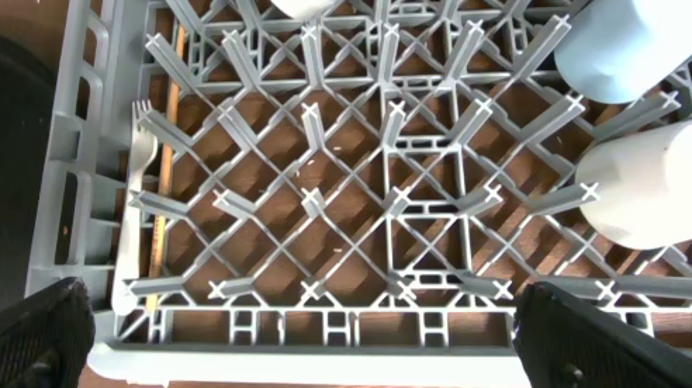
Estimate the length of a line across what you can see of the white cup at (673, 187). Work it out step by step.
True size ≈ 6.5 cm
Edges: (658, 129), (687, 240)
Size in the image = √((687 - 658)² + (240 - 129)²) = 115 px
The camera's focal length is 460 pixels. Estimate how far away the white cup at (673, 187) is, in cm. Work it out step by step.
Distance from the camera = focal length × true size / size in the image = 460 × 6.5 / 115 = 26.0 cm
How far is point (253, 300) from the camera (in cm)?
33.4
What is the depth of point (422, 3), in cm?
38.0
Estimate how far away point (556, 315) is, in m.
0.082
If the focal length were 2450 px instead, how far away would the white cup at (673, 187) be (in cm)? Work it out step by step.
Distance from the camera = focal length × true size / size in the image = 2450 × 6.5 / 115 = 138.5 cm
